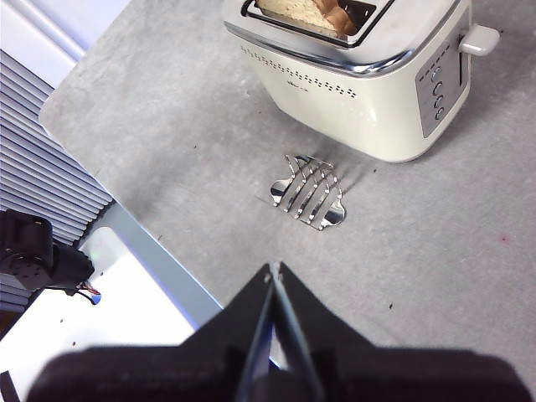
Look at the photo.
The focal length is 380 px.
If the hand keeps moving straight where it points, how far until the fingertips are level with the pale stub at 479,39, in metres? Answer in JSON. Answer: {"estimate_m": 0.254}
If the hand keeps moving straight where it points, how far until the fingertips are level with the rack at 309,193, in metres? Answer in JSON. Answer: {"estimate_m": 0.353}
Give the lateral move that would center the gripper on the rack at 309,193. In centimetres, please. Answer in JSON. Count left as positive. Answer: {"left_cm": -4.5}
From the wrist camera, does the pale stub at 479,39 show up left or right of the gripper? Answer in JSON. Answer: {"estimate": "right"}
